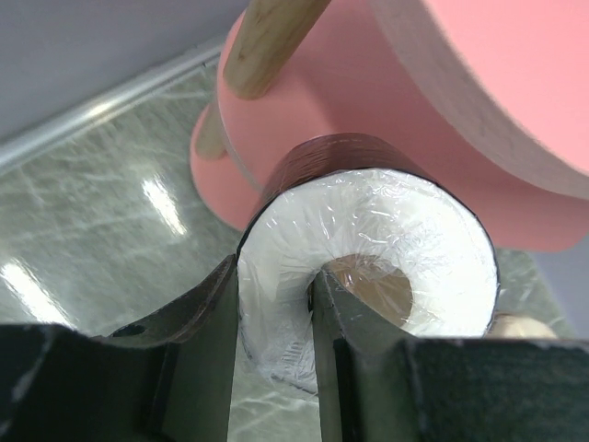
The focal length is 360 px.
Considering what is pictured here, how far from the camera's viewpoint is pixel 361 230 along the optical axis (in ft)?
0.407

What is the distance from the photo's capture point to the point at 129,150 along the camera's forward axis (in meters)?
0.387

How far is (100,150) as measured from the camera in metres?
0.377

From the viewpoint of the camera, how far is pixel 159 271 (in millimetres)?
389

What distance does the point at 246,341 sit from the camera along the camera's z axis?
13.6cm

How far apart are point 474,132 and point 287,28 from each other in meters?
0.102

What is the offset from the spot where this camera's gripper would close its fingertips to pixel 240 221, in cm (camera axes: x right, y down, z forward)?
(-5.2, -2.0, 24.9)

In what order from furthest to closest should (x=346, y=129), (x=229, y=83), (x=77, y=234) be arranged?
(x=77, y=234) → (x=346, y=129) → (x=229, y=83)

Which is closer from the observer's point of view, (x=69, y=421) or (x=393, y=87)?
(x=69, y=421)

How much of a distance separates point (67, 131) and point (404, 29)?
0.390m

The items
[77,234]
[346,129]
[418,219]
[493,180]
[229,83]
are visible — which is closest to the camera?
[418,219]

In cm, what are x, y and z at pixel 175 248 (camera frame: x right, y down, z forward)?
(-13.0, 2.7, 39.7)

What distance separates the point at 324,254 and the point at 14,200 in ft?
1.176

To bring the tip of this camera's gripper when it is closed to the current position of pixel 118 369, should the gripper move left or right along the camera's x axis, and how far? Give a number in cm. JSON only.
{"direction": "left", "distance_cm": 1.6}

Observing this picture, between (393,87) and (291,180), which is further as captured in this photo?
(393,87)

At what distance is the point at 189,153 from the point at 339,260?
0.994ft

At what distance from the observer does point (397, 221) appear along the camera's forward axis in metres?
0.123

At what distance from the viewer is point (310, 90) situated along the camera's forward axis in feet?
0.821

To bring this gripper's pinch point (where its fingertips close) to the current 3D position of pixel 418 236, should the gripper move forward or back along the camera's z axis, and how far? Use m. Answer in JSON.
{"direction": "back", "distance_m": 0.025}

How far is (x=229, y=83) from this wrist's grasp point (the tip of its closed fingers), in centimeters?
13.2

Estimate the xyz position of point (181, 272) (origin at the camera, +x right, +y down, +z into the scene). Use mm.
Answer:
(-123, 54, 397)

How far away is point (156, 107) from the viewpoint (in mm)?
401

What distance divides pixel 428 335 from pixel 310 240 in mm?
61

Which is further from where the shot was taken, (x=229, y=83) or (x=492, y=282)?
(x=229, y=83)

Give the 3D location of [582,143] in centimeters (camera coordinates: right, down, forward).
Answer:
(7.4, -2.0, 9.1)

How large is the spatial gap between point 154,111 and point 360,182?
348mm

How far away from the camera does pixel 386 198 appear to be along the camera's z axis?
12.1cm
